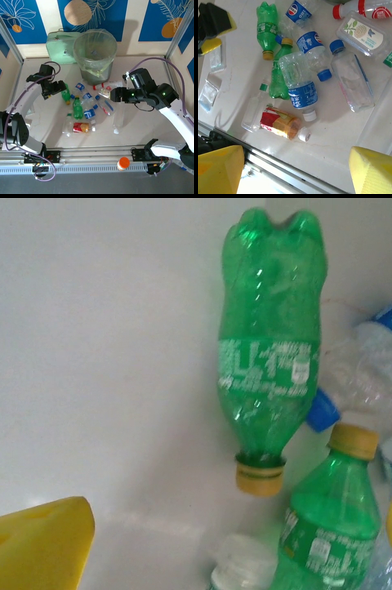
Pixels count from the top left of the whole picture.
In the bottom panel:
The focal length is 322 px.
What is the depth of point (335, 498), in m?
0.20
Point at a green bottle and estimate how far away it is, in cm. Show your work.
Location: (274, 378)
Edge pixels: (266, 496), (276, 223)
Apparent size = √((276 - 266)² + (496 - 223)²) = 273 px
True size ≈ 15.5 cm
Distance from the camera = focal length × true size / apparent size = 322 × 15.5 / 273 = 18.3 cm
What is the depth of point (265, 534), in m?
0.25
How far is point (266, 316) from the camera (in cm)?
16.4
